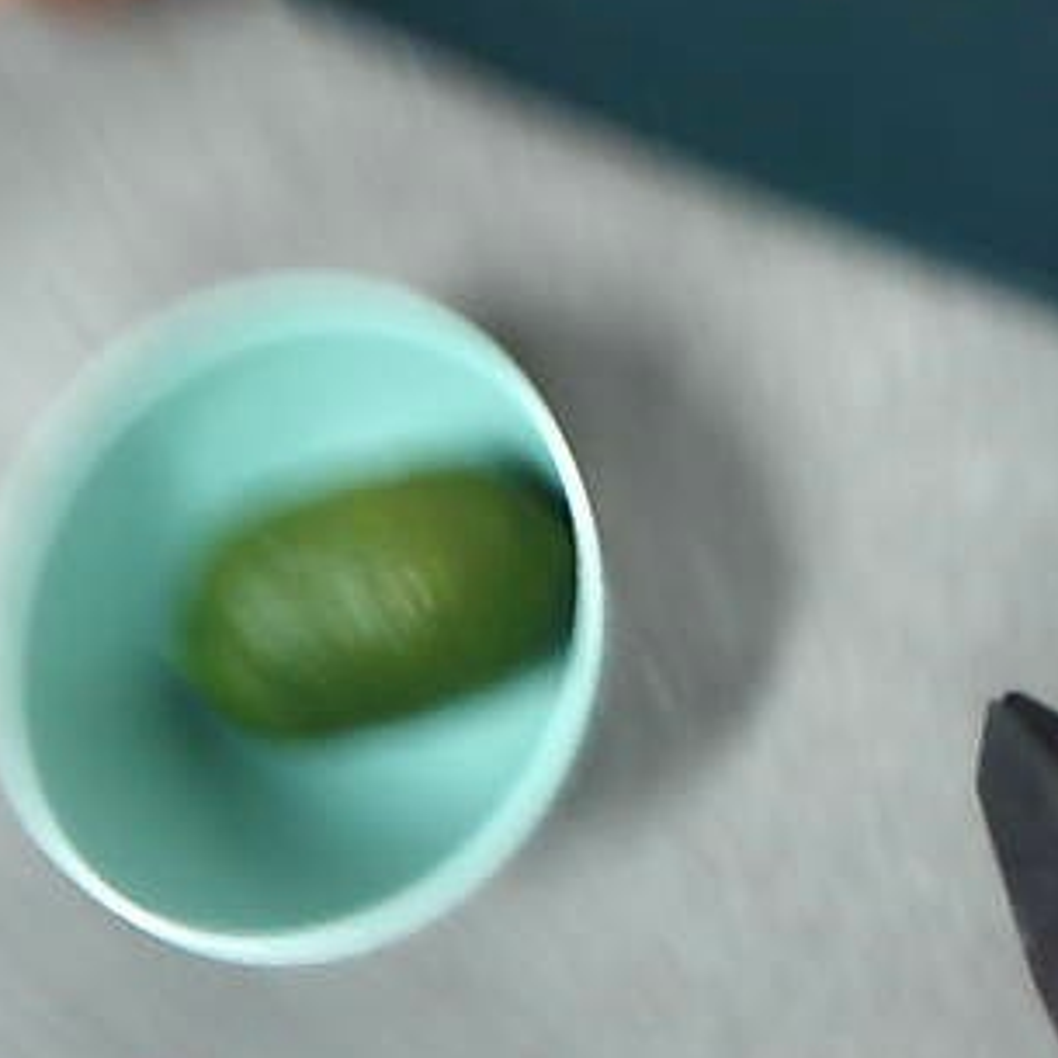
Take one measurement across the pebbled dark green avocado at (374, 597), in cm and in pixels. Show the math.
Real span ≈ 4.1 cm
Opposite edges: (348, 491), (404, 713)
Span in the image = √((404 − 348)² + (713 − 491)²) = 229 px
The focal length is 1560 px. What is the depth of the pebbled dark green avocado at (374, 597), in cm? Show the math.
Depth = focal length × real span / span in the image = 1560 × 4.1 / 229 = 27.9 cm
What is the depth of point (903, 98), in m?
0.316
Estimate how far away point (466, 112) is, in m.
0.354
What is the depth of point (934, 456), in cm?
29.7
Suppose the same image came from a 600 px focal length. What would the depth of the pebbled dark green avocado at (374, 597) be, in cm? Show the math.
Depth = focal length × real span / span in the image = 600 × 4.1 / 229 = 10.7 cm
